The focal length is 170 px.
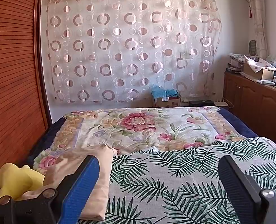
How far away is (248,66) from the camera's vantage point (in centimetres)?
158.3

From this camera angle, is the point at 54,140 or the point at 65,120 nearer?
the point at 54,140

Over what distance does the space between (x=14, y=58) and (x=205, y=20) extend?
2018mm

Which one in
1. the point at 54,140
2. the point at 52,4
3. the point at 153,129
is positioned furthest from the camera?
the point at 52,4

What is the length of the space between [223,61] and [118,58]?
4.413 ft

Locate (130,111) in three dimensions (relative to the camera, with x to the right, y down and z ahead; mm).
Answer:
(-66, -2, 1477)

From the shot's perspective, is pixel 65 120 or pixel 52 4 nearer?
pixel 65 120

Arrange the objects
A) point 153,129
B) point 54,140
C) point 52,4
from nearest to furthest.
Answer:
point 54,140 → point 153,129 → point 52,4

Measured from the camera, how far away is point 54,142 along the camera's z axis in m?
0.954

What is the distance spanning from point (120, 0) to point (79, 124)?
1480 mm

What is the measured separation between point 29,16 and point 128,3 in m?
1.234

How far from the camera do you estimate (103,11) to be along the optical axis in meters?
1.754

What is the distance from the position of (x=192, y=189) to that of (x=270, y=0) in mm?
2307

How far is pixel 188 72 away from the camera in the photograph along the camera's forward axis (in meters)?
2.058

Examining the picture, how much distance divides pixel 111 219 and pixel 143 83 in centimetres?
188.9

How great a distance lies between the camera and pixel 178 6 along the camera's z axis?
1766mm

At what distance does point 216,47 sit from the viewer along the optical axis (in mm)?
1939

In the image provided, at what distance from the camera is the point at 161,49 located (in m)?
1.962

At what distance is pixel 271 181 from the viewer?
1.022ft

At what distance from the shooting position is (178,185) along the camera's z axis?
1.190ft

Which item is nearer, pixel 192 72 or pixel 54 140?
pixel 54 140

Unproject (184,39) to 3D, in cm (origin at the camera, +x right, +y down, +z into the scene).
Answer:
(53.8, -87.3, 191.5)

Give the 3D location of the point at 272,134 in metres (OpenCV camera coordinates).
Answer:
(1.247, 0.207, 1.268)
